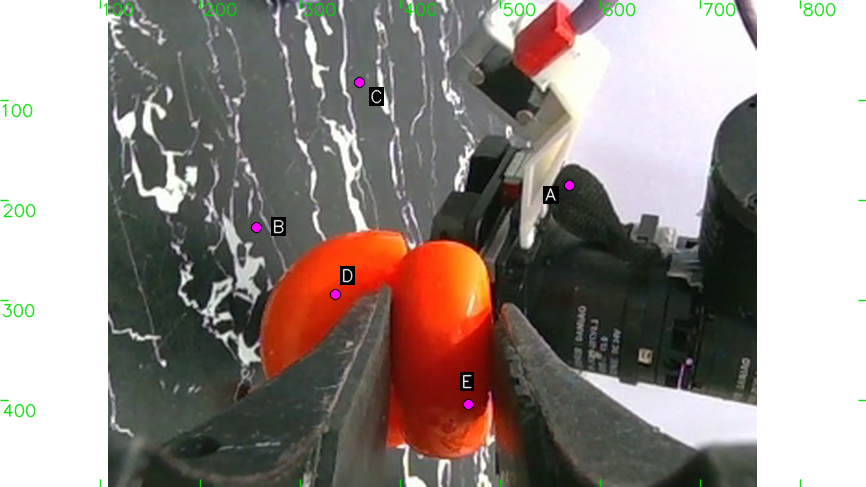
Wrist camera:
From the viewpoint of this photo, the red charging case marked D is fifteen centimetres away.
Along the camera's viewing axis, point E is fourteen centimetres out.
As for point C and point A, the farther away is point C.
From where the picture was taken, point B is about thirty-one centimetres away.
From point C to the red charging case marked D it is twenty-six centimetres.
